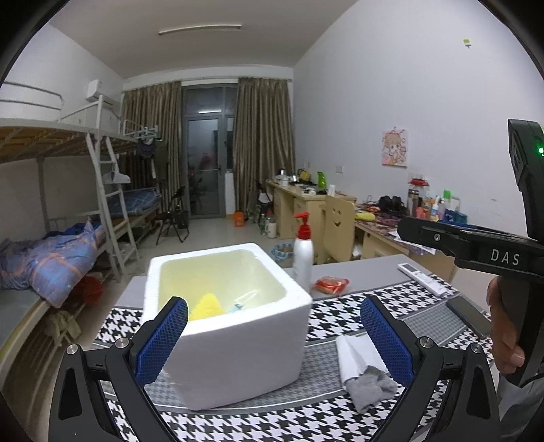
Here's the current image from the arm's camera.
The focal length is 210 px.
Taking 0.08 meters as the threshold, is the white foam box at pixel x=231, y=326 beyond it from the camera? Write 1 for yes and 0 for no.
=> 1
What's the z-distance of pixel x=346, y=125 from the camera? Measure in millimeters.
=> around 1977 millimeters
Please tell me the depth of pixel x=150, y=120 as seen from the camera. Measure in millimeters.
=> around 2905 millimeters
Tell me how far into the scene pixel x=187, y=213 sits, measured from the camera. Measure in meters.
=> around 3.381 meters
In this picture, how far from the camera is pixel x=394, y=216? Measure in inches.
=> around 50.1 inches
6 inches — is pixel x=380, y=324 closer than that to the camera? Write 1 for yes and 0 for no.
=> 1
